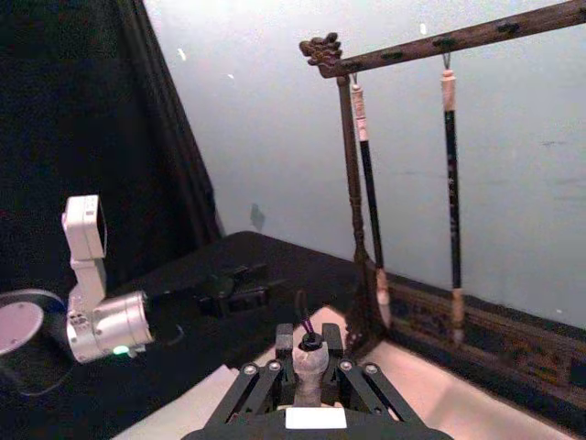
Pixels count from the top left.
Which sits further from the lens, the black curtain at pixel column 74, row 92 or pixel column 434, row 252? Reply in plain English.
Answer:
The black curtain at pixel column 74, row 92 is further away.
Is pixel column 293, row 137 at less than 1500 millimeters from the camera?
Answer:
Yep.
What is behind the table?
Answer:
A pale, bluish-grey wall is behind the table.
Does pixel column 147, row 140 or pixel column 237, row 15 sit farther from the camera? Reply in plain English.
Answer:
Pixel column 147, row 140 is the farther one.
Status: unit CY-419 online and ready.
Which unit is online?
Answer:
Unit CY-419 is online.
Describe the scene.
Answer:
A black gripper in the foreground holds the pale end of a brush-like item above a table. To the right, two long brushes with dark handles hang from a carved rack, and to the left is a white and silver robot arm with a small green light. Behind them are a pale wall and a dark curtain.
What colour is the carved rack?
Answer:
The carved rack is dark brown.
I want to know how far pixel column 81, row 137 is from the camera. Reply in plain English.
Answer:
I'd say 841 millimeters.
